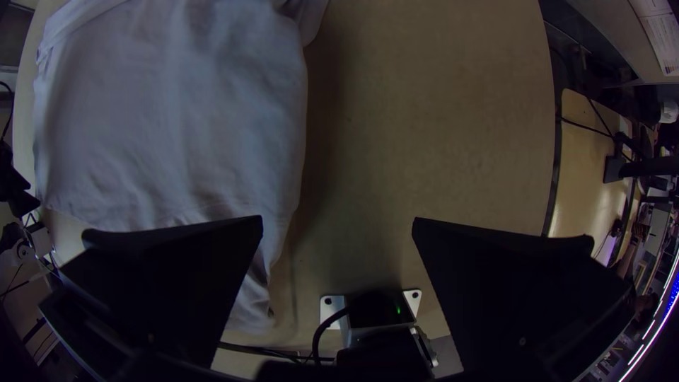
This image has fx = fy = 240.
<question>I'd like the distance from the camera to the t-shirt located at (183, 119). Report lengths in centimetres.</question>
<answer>19.0</answer>
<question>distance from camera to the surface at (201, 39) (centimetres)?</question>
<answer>17.8</answer>
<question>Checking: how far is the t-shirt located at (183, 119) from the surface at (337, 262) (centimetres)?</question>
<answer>20.4</answer>
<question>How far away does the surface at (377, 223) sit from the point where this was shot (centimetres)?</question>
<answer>22.8</answer>
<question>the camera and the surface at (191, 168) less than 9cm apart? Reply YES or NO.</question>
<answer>NO</answer>
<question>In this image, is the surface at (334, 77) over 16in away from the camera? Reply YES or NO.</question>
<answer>NO</answer>
